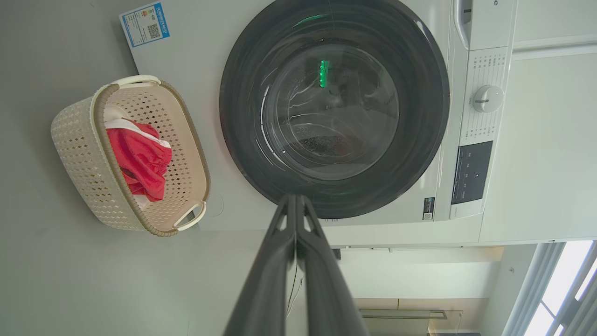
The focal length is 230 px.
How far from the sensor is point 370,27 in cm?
39.5

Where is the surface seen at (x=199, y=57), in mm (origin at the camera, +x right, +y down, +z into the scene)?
(-211, -254, 466)

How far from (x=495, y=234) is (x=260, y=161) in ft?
4.086

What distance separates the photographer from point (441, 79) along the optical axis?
41.4 centimetres

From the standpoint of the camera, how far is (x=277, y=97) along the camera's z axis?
1.645ft

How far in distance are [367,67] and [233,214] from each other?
19.16 inches

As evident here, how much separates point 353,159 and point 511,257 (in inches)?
108.00

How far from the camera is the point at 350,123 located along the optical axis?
507 millimetres

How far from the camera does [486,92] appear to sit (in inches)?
17.97

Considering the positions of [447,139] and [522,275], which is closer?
[447,139]

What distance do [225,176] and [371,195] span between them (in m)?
0.363

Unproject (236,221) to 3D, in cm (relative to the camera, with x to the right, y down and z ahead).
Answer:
(-17.9, 12.1, 63.5)

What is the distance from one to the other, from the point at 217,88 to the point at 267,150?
0.558ft

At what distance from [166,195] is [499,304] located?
3361 millimetres

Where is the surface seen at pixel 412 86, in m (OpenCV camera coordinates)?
(0.214, -0.178, 0.431)

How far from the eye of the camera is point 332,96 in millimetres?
494

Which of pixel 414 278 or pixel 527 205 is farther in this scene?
pixel 414 278

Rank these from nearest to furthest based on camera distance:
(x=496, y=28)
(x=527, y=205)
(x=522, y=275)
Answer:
(x=496, y=28)
(x=527, y=205)
(x=522, y=275)

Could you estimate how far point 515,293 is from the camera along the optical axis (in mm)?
2126

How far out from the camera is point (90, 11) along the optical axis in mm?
397

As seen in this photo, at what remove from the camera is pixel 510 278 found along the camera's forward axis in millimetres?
2201

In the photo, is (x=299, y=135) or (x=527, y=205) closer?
(x=299, y=135)

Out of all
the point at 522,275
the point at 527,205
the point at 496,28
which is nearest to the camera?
the point at 496,28
